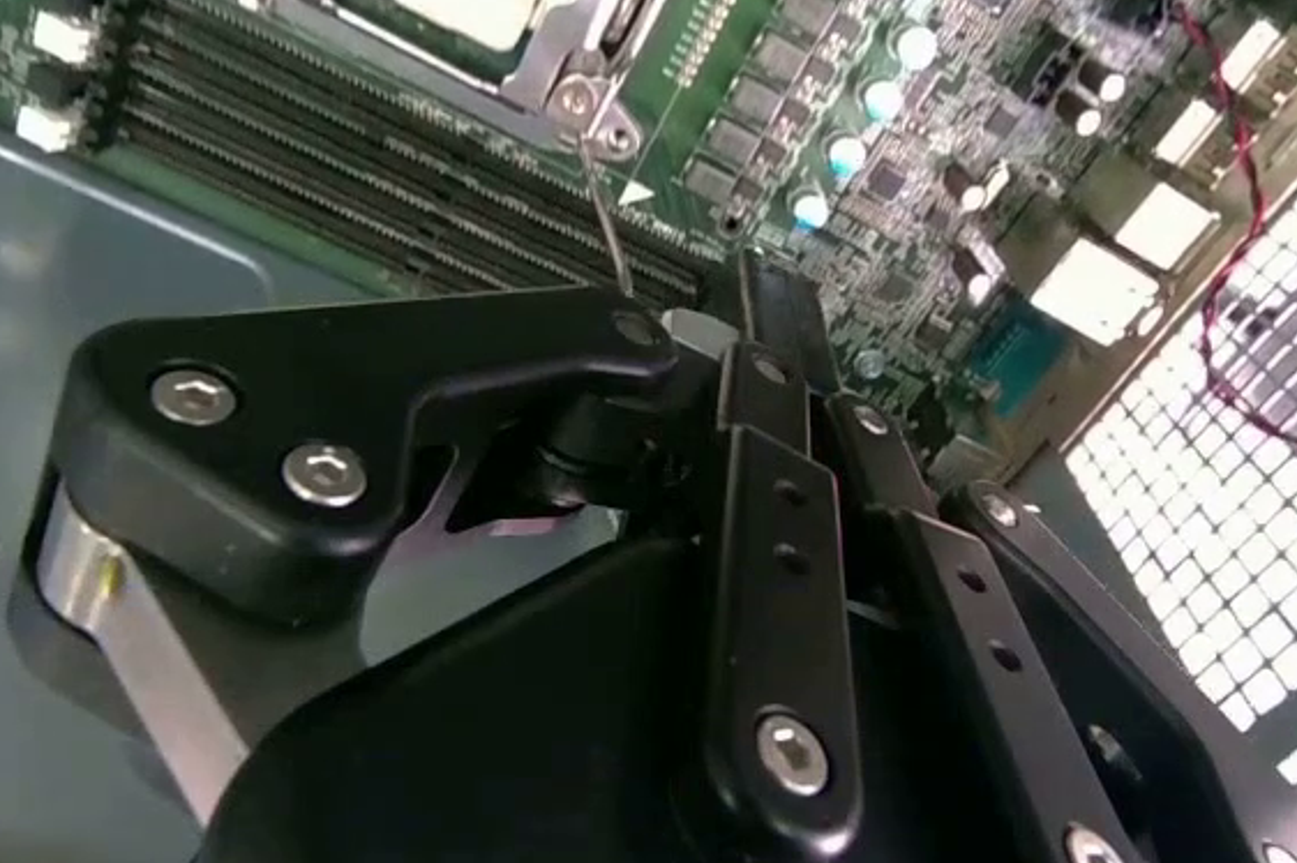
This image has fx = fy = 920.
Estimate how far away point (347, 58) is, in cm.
19.6
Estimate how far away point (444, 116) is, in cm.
20.3
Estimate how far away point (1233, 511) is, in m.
0.159
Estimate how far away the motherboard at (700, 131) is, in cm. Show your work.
Real span ~ 25.1 cm
Opposite edges: (17, 131), (1221, 131)
Span in pixels = 1221 - 17 = 1204 px
Distance from the camera = focal length * real span / span in pixels = 920 * 25.1 / 1204 = 19.2 cm
